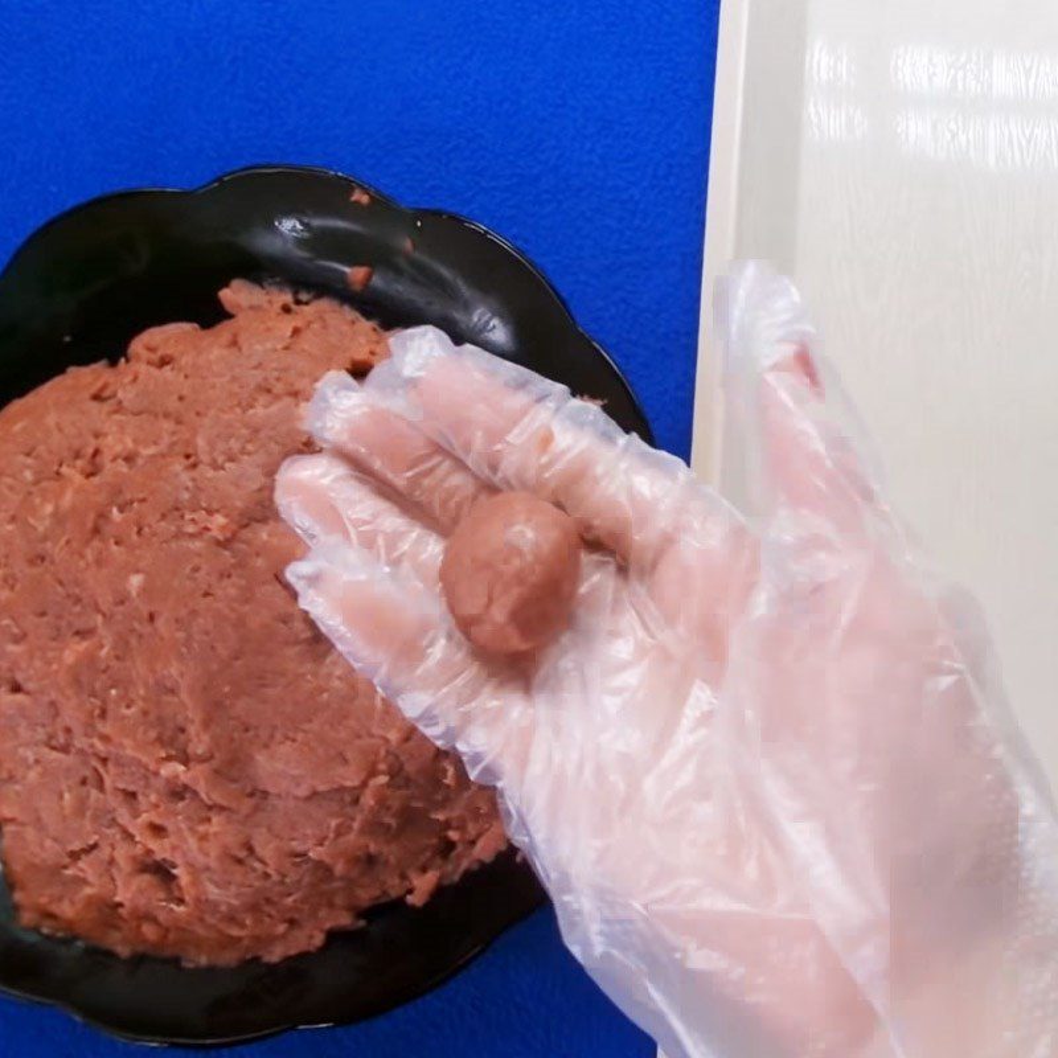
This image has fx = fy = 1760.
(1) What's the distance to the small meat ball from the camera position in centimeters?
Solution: About 34.2cm.
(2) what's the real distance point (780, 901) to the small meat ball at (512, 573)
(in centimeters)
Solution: About 8.1cm.
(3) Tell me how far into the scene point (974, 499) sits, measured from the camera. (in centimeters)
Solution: About 40.9cm.
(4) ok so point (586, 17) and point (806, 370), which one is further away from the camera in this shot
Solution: Point (586, 17).
